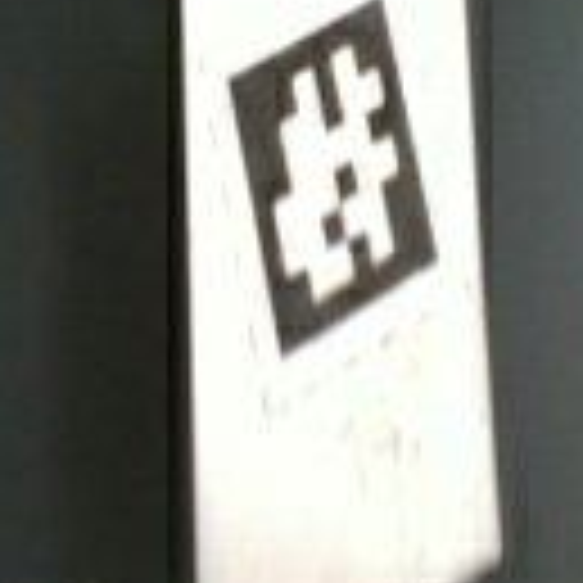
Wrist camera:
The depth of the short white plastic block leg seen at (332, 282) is 0.081 m.
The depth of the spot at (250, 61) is 0.084 m.
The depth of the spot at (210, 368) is 0.080 m.
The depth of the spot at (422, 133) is 0.083 m.
